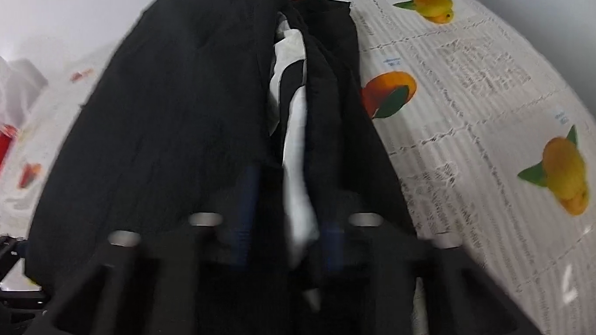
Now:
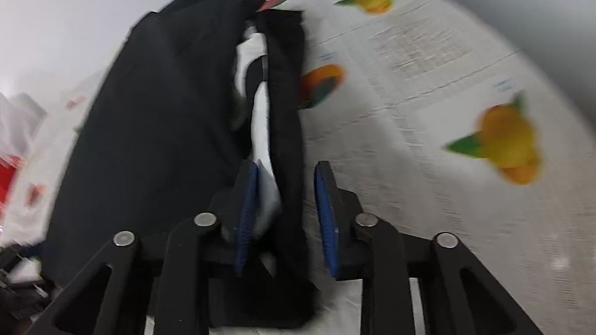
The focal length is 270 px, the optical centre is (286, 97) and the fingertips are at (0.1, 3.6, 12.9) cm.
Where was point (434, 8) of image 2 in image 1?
[494, 28]
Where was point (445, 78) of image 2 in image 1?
[512, 103]
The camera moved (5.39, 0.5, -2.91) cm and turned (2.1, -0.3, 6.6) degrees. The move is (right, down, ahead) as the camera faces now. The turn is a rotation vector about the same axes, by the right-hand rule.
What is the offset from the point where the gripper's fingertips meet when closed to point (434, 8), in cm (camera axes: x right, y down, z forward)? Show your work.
Match in image 1: (494, 28)
Lens distortion: too large to triangulate
Depth ≈ 25.6 cm
Right of the camera ≈ 16.4 cm
Down from the camera ≈ -9.9 cm
Offset = (right, down, depth) - fingertips = (16.4, -9.9, 25.6) - (0.1, 3.6, 12.9) = (16.3, -13.5, 12.7) cm
Would closing now pinch that exact spot? no
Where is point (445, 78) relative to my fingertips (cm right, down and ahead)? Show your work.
Match in image 1: (512, 103)
Lens distortion: too large to triangulate
Depth ≈ 18.5 cm
Right of the camera ≈ 12.4 cm
Down from the camera ≈ -1.5 cm
Offset = (right, down, depth) - fingertips = (12.4, -1.5, 18.5) - (0.1, 3.6, 12.9) = (12.3, -5.1, 5.6) cm
Would closing now pinch that exact spot? no
